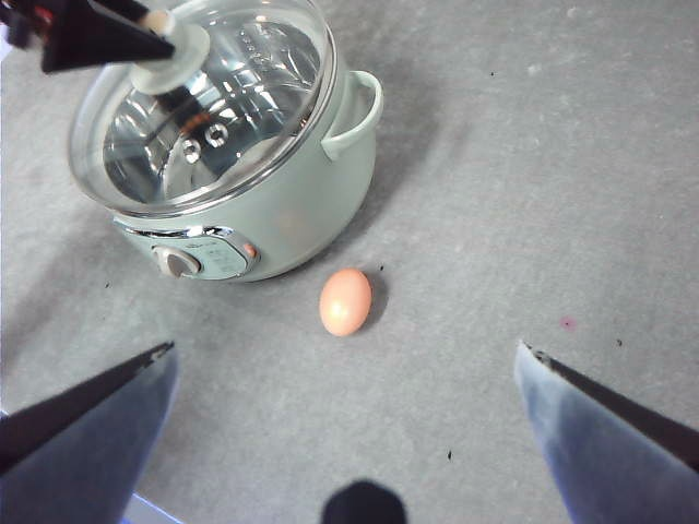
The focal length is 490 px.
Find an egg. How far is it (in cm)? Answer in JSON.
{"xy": [345, 295], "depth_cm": 39.9}
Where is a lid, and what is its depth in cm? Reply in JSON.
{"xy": [176, 135], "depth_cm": 47.1}
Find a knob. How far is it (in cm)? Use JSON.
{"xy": [176, 262], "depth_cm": 39.3}
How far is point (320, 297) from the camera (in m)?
0.413
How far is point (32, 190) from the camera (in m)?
0.622
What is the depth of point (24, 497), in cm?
6.6
